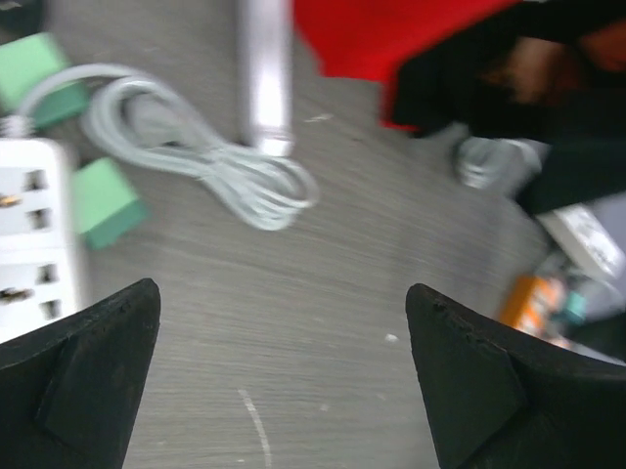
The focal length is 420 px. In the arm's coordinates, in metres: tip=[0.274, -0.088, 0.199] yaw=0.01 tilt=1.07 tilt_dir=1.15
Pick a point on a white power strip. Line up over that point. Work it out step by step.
White power strip: at (22, 251)
Spot straight below the gripper: (124, 272)
Offset right in the picture: about -0.066 m
Offset up in the picture: about 0.014 m
Picture right, in the arm's axes = (cos(yaw), sin(yaw)) = (cos(0.01), sin(0.01)) = (1.000, 0.010)
Picture up, in the arm's axes = (-sin(yaw), cos(yaw)) = (-0.010, 1.000)
Move = offset right * picture right + offset up * picture up = -0.066 * (1.000, 0.010) + 0.014 * (-0.010, 1.000) = (-0.066, 0.013) m
Goal = tip + move = (0.274, -0.088) + (-0.066, 0.013) = (0.208, -0.075) m
Distance to move = sqrt((-0.066)^2 + 0.013^2) = 0.067 m
Lined up before the move (within 0.02 m)? 0.067 >= 0.02, so no
